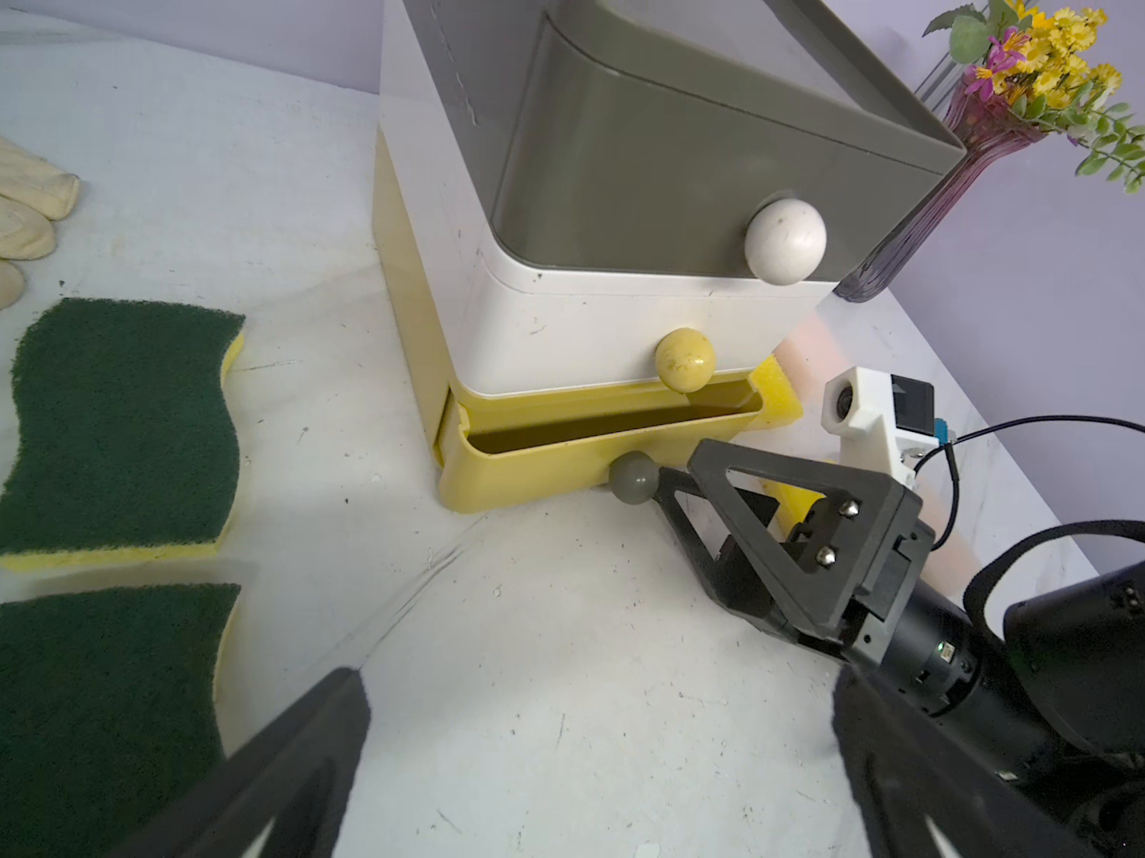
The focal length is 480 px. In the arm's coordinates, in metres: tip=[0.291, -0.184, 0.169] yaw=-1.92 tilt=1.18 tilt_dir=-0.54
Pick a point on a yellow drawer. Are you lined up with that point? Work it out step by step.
Yellow drawer: pixel (577, 456)
Going straight down, the gripper lands at: (460, 767)
Gap right in the picture ≈ 0.029 m
Gap up in the picture ≈ 0.125 m
Picture right, in the arm's axes = (cos(yaw), sin(yaw)) = (cos(-1.92), sin(-1.92)) = (-0.342, -0.940)
Picture up, in the arm's axes = (-sin(yaw), cos(yaw)) = (0.940, -0.342)
Move = gap right · picture right + gap up · picture up = 0.029 · (-0.342, -0.940) + 0.125 · (0.940, -0.342) = (0.108, -0.070) m
Goal = tip + move = (0.291, -0.184) + (0.108, -0.070) = (0.399, -0.254) m
Distance to move = √(0.108² + (-0.070)²) = 0.129 m
Lined up (within 0.02 m)? 0.129 ≥ 0.02, so no
